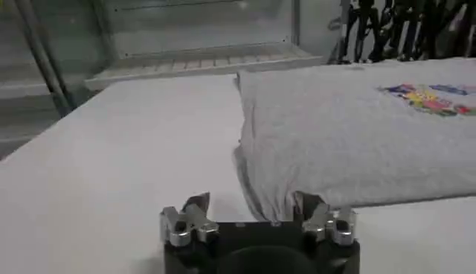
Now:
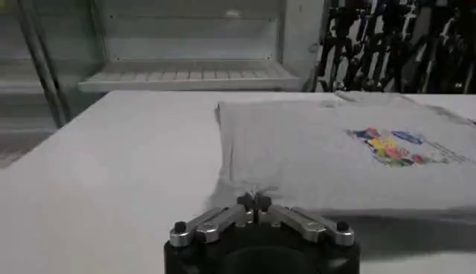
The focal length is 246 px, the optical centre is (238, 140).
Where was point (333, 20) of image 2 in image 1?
out of view
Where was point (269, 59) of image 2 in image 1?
[285, 42]
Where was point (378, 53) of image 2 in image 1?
[409, 22]
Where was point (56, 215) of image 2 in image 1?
[36, 228]
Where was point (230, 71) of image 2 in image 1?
[243, 57]
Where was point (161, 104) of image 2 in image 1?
[169, 91]
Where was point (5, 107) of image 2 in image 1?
[20, 113]
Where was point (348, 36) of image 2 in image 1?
[373, 5]
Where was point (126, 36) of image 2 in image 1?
[133, 30]
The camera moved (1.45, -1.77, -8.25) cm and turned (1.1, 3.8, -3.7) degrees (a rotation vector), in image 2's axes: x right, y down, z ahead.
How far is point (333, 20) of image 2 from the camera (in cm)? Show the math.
Same point in image 1: out of view, so can't triangulate
Depth by eye ≈ 117.6 cm
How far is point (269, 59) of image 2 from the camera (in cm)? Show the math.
Same point in image 1: (285, 42)
Lens distortion: small
Corrected for the turn = (285, 42) rotated by (-1.1, -3.8, 3.7) degrees = (274, 51)
Disparity in y = 51 - 59 = -8 px, too small to triangulate
Depth by eye ≈ 135.9 cm
